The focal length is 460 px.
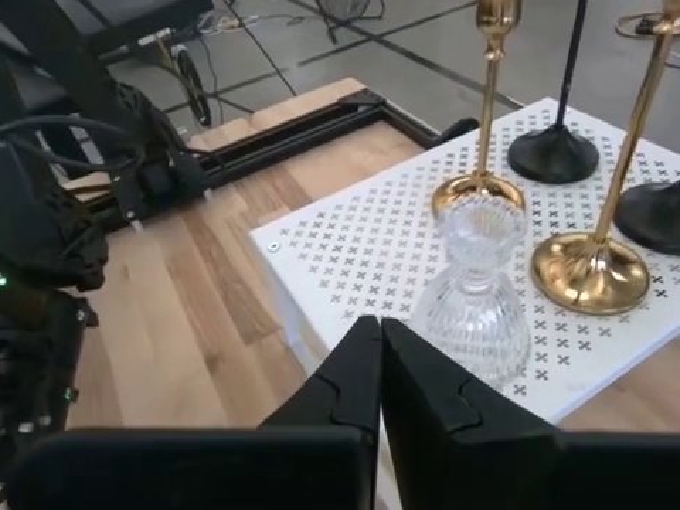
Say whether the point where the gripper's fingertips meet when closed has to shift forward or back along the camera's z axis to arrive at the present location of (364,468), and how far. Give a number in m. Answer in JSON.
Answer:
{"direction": "back", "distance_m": 0.073}

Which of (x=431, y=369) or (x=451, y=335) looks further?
(x=451, y=335)

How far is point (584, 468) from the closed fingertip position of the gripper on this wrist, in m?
0.074

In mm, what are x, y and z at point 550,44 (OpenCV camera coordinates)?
(1317, -1318, 2888)

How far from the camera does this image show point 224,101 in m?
2.820

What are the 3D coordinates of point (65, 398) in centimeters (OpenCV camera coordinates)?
(-19.5, 10.2, 32.4)

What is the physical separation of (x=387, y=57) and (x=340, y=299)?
3.110 meters

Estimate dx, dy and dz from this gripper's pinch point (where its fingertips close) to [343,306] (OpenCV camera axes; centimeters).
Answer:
(-0.8, 1.4, 18.8)

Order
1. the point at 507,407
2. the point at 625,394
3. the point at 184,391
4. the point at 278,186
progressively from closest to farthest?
1. the point at 507,407
2. the point at 625,394
3. the point at 184,391
4. the point at 278,186

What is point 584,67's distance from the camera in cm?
262.7

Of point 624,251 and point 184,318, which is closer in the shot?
point 624,251

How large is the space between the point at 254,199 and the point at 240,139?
17.3 cm

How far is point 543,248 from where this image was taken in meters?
0.299

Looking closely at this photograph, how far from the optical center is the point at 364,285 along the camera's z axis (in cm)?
30.7

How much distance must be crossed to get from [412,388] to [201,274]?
520 millimetres

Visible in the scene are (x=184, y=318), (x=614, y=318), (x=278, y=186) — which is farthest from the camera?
(x=278, y=186)

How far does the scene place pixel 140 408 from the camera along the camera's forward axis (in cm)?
43.7

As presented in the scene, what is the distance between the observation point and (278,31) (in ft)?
12.262

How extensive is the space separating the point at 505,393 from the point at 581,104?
2.525 metres

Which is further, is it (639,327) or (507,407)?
(639,327)

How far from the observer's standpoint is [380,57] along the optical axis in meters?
3.099

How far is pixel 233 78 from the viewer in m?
3.177

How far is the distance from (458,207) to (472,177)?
13.2 centimetres

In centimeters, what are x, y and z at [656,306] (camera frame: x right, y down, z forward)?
(18.4, 3.0, 26.8)

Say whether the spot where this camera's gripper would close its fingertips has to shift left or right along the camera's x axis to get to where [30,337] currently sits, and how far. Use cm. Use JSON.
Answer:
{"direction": "left", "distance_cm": 21.5}

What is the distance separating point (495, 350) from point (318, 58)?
10.853 feet

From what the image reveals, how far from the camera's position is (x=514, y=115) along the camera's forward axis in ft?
1.427
